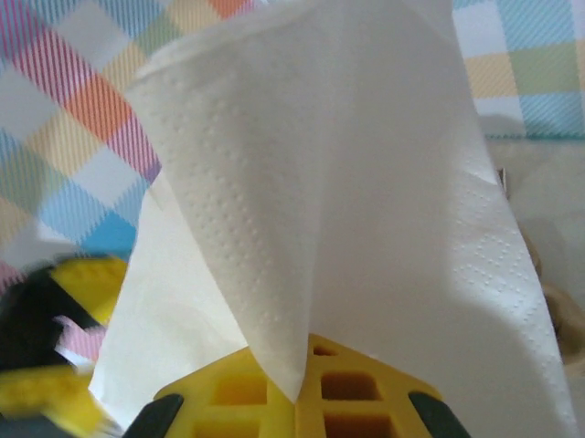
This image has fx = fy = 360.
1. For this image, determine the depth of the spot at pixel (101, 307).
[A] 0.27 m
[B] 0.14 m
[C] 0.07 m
[A]
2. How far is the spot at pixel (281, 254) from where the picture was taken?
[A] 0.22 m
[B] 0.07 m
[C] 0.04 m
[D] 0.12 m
[B]
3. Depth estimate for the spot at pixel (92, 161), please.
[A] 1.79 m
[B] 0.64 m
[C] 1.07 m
[B]
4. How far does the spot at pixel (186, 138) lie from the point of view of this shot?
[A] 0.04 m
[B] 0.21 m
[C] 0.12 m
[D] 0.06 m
[D]
